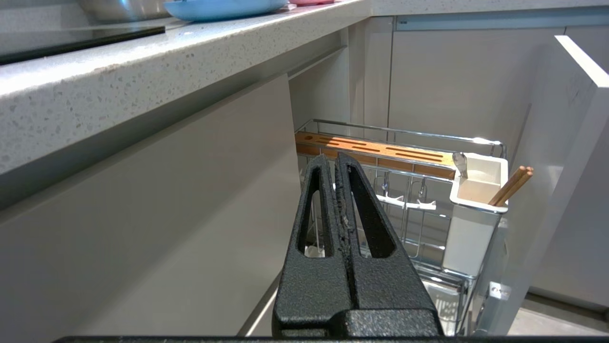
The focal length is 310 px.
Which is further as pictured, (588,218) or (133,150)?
(588,218)

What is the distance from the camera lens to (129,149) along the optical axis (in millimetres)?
271

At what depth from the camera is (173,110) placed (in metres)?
0.319

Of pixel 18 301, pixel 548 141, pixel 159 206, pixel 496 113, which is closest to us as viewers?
pixel 18 301

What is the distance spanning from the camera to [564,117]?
390mm

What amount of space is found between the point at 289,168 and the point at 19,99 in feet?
1.287

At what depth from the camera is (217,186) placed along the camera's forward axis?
1.238 feet

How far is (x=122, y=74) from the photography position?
215 mm

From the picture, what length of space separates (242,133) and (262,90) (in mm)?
71

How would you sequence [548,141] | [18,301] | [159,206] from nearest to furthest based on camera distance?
1. [18,301]
2. [159,206]
3. [548,141]

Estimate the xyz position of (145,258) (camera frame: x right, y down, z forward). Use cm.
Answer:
(-15.8, 8.2, 30.4)

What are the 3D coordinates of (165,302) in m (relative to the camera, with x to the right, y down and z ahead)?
(-0.155, 0.142, 0.342)

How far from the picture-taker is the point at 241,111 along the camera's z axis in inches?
15.32

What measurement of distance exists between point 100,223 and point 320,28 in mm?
408

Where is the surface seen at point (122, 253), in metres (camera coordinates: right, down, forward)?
(-0.167, 0.071, 0.279)

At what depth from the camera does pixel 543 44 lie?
0.586 metres

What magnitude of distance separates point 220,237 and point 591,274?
0.949 meters

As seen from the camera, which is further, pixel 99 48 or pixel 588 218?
pixel 588 218

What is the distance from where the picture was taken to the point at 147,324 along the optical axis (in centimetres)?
32.6

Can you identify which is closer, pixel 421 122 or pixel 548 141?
pixel 548 141

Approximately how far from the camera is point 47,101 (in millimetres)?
179

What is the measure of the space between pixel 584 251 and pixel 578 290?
0.461 feet

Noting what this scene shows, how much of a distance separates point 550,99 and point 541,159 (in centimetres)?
9.9
